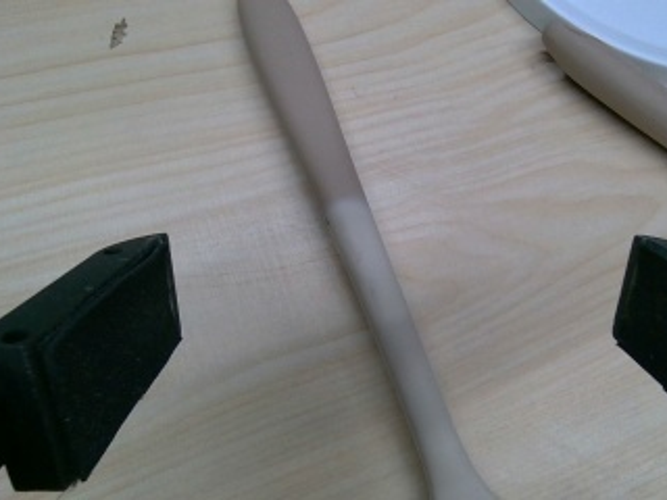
### Let me know the depth of the spot at pixel column 315, row 228.
0.170m

### Which is closer to the camera if you compare the spot at pixel column 638, row 348 and the spot at pixel column 563, row 86?
the spot at pixel column 638, row 348

### depth check: the spot at pixel column 182, row 478 beyond the spot at pixel column 505, row 228?
no

### What's the depth to the spot at pixel column 588, row 309?
0.162m

### What depth would a depth sensor at the camera report for the spot at pixel column 449, row 232?
0.171m

### Give an estimate of the distance between the spot at pixel column 505, row 228 and the spot at pixel column 315, row 228.
0.074m

